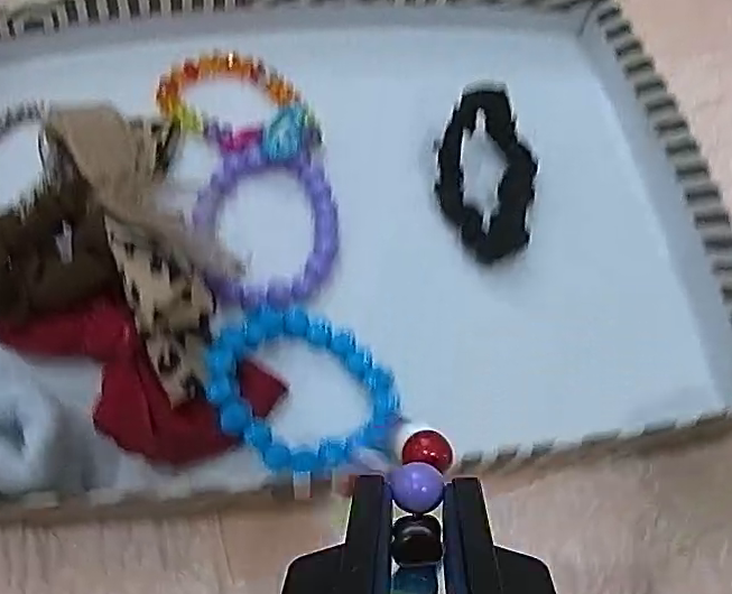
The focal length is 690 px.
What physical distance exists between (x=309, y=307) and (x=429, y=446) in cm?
12.2

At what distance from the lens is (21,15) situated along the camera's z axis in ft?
0.91

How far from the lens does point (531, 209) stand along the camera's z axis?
282 millimetres

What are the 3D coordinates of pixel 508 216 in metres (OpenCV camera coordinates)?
(0.056, -0.032, 0.267)

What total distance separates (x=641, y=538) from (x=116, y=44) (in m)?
0.31

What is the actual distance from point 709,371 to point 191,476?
201mm

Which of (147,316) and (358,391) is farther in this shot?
(358,391)

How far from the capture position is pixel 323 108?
0.975 ft

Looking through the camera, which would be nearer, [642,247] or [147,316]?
[147,316]

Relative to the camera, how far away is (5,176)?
0.877 ft

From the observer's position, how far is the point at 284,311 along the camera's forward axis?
0.794 ft

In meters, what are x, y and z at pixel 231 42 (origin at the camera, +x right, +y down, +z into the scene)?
(-0.065, -0.122, 0.312)

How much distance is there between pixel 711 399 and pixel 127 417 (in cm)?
21.5

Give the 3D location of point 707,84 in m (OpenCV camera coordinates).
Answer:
(0.190, -0.123, 0.343)

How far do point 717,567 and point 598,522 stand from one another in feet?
0.17

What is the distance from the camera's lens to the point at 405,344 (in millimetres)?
249

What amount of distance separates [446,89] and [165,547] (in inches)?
9.01

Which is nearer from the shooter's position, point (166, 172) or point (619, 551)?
point (619, 551)

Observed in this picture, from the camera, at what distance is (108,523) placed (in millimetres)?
210

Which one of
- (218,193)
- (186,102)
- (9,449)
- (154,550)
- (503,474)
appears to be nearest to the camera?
(9,449)

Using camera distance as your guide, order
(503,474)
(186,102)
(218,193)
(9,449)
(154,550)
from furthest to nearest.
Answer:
(186,102), (218,193), (503,474), (154,550), (9,449)

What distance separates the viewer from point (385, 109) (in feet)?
0.98

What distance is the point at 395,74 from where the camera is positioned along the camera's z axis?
31.0 centimetres
